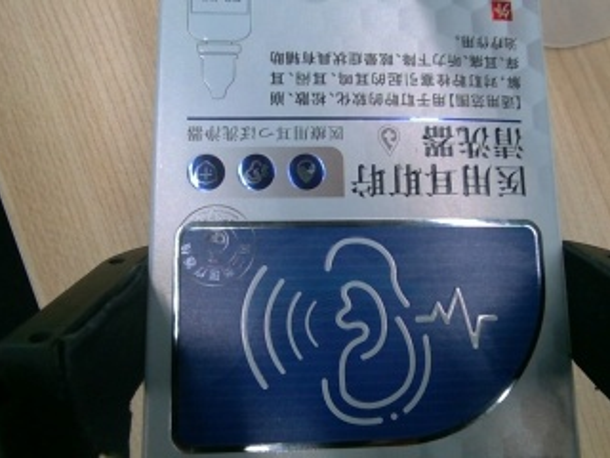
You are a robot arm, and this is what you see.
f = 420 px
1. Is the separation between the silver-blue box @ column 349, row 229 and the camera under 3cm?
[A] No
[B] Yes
A
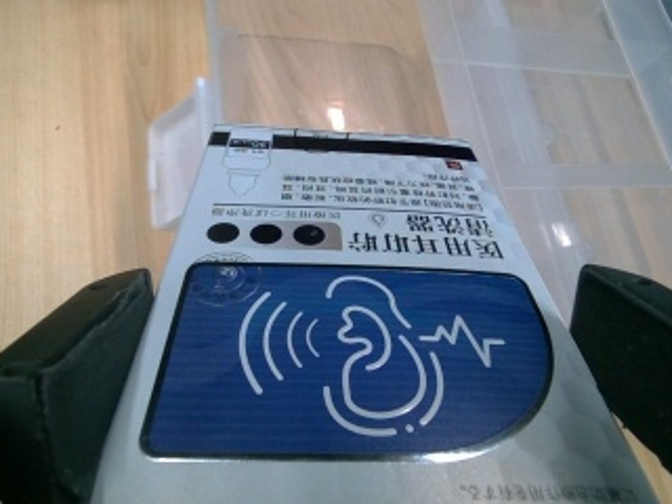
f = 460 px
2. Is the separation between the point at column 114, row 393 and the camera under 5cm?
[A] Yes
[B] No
B
